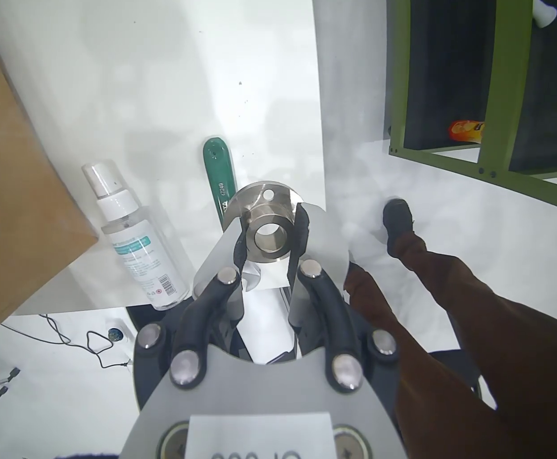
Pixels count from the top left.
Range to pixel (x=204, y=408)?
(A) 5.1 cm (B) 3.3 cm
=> (A) 5.1 cm
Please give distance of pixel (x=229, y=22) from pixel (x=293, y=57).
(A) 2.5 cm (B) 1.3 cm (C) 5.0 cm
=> (C) 5.0 cm
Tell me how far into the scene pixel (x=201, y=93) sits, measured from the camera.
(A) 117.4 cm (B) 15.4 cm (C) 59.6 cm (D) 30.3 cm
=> (B) 15.4 cm
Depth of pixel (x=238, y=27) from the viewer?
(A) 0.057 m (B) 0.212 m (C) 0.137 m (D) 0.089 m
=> (C) 0.137 m
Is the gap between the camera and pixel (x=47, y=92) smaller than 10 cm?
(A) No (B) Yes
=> (A) No
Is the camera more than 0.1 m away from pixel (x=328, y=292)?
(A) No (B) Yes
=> (A) No
